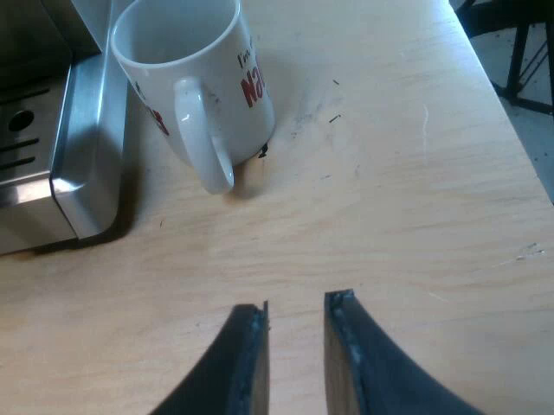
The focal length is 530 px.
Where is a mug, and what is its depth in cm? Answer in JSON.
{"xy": [186, 78], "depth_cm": 30.1}
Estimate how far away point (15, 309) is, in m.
0.342
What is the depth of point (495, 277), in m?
0.286
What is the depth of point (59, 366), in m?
0.313
